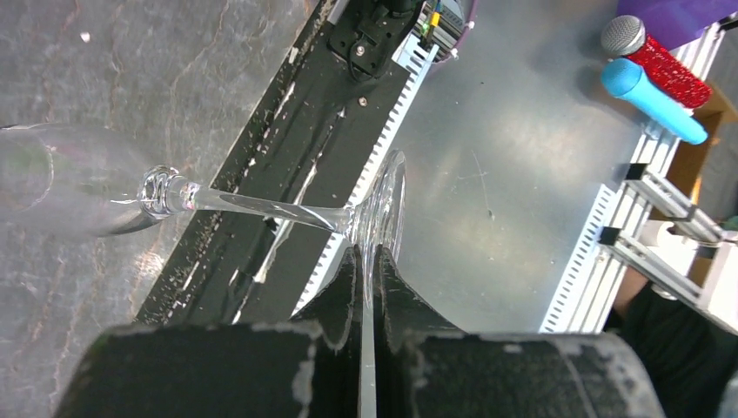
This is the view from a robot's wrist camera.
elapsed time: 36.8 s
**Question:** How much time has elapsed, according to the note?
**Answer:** 36.8 s

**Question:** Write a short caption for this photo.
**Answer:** Robot gripper with a stemmed glass

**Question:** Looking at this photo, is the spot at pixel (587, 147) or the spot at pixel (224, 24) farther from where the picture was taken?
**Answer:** The spot at pixel (587, 147), it's more distant.

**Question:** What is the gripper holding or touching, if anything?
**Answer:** The base of a clear wine glass

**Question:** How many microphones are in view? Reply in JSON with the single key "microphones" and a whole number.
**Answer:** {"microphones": 2}

